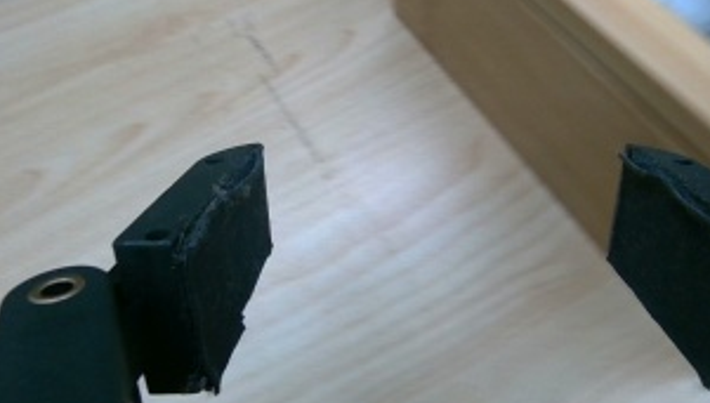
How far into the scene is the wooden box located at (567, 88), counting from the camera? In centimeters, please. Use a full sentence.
The camera is separated from the wooden box located at (567, 88) by 17.6 cm.
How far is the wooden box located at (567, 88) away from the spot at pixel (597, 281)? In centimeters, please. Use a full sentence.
The actual distance between the wooden box located at (567, 88) and the spot at pixel (597, 281) is close to 7.9 cm.
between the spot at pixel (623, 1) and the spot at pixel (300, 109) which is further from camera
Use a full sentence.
Of the spot at pixel (623, 1) and the spot at pixel (300, 109), the one with the larger depth is the spot at pixel (300, 109).
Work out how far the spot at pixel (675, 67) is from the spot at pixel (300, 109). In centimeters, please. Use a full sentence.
From the spot at pixel (675, 67) to the spot at pixel (300, 109) it is 16.7 cm.
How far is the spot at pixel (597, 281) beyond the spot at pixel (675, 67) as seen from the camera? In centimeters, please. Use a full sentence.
The front-to-back separation from the spot at pixel (675, 67) back to the spot at pixel (597, 281) is 6.1 cm.
